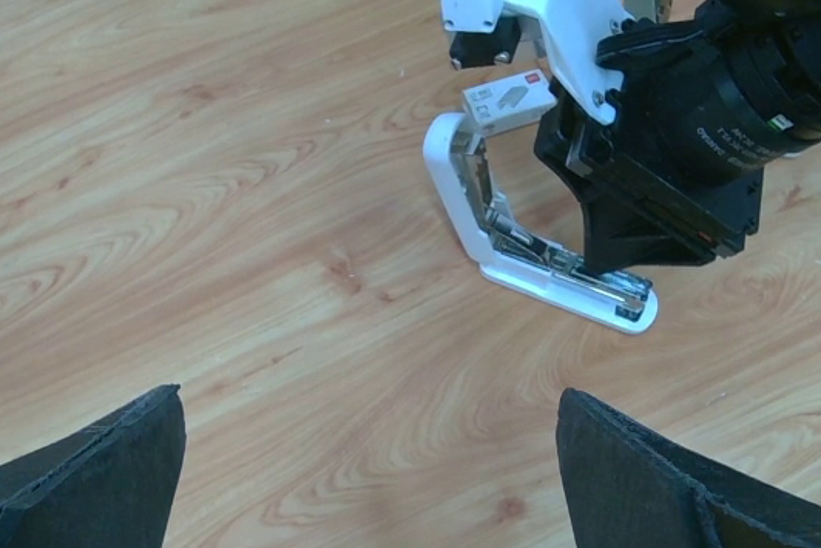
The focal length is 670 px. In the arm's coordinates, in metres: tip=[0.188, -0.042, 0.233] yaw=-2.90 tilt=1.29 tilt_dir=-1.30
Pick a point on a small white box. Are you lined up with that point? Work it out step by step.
Small white box: at (505, 102)
Going straight down, the gripper lands at: (413, 519)
Offset right in the image: about 0.065 m
Offset up in the image: about 0.258 m
Image right, in the arm's axes = (cos(yaw), sin(yaw)) = (cos(-2.90), sin(-2.90)) = (-0.971, -0.239)
Image up, in the arm's axes = (-sin(yaw), cos(yaw)) = (0.239, -0.971)
Move = offset right * image right + offset up * image up = 0.065 * (-0.971, -0.239) + 0.258 * (0.239, -0.971) = (-0.001, -0.266) m
Target = tip + move = (0.188, -0.042) + (-0.001, -0.266) = (0.187, -0.308) m
Length of the move = sqrt((-0.001)^2 + (-0.266)^2) = 0.266 m
Lined up (within 0.02 m)? 0.266 >= 0.02, so no
